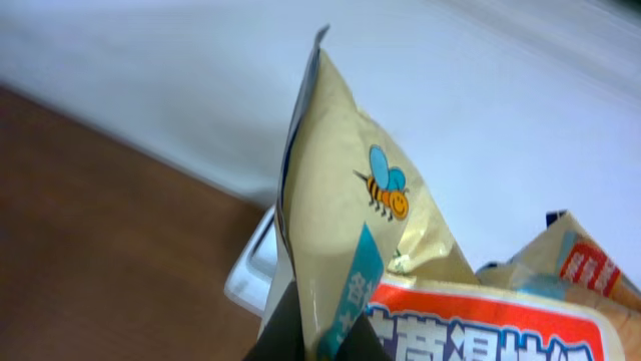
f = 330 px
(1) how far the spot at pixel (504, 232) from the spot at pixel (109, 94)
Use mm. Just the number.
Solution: 532
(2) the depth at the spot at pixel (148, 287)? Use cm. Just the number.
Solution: 40.1
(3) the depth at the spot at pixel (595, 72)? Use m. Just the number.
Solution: 0.220
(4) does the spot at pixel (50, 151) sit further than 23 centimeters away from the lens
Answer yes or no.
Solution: Yes
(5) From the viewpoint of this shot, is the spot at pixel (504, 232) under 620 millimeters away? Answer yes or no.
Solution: Yes
